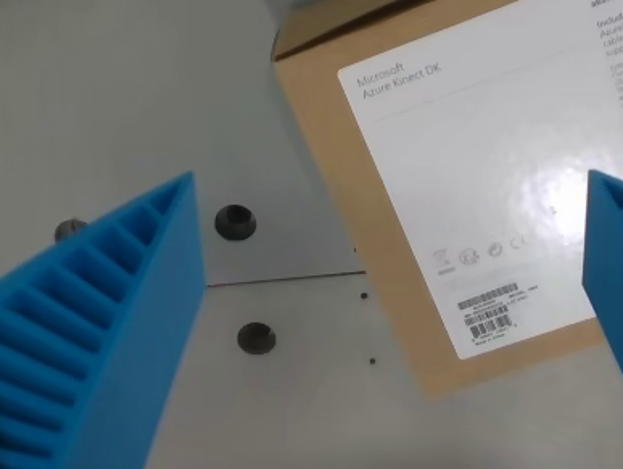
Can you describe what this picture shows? A cardboard box with a white Microsoft Azure Kinect DK label lies on a grey surface with round dark holes, with blue gripper fingers at the left and right edges.
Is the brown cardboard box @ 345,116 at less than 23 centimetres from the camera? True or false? False.
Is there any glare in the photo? Yes, a bright patch of light reflects off a white label on the right.
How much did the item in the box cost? I can't tell the price from the photo.
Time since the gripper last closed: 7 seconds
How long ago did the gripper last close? It last closed 7 seconds ago.
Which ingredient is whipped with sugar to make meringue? Egg whites
